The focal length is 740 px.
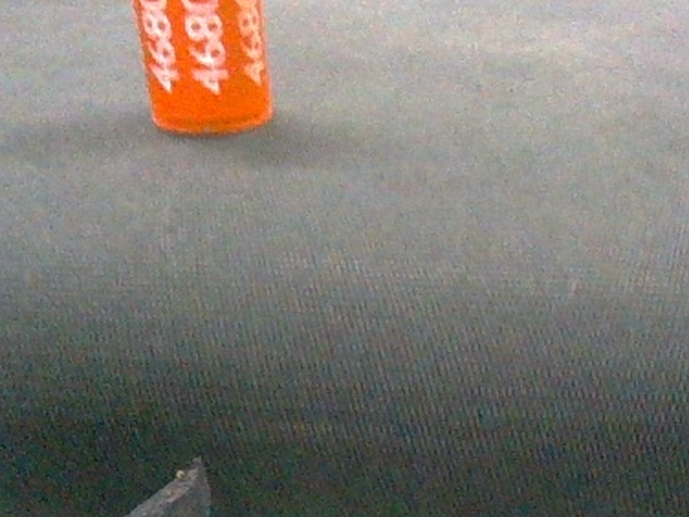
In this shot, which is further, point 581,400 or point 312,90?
point 312,90

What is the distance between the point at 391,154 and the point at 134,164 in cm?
8.7

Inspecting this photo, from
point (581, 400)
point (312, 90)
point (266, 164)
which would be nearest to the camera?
point (581, 400)

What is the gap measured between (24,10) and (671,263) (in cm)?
51.6

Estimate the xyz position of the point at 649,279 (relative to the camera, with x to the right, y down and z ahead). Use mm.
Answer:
(82, 6, 190)

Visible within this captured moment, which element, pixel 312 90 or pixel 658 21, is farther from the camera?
pixel 658 21

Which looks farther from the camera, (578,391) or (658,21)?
(658,21)

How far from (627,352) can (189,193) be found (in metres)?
0.140

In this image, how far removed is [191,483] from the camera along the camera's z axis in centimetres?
10.2

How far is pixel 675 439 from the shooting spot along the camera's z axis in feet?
0.568

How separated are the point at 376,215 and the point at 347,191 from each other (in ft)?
0.066

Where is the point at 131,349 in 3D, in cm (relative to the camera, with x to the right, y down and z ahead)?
(-5.2, 2.3, 18.6)

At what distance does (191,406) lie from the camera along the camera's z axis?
0.184m

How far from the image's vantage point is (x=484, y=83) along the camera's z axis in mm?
368

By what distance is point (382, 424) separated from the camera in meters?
0.180

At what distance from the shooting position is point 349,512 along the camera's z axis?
18.8 cm

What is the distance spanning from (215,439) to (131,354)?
0.096ft

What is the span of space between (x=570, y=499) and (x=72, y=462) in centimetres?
12.7

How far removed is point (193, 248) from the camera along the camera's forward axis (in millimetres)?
206

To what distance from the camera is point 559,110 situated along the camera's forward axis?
12.67 inches

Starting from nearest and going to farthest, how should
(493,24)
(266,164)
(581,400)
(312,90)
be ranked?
(581,400), (266,164), (312,90), (493,24)

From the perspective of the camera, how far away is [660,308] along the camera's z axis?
0.183m

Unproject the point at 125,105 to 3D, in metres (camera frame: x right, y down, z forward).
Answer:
(-0.090, -0.063, 0.327)
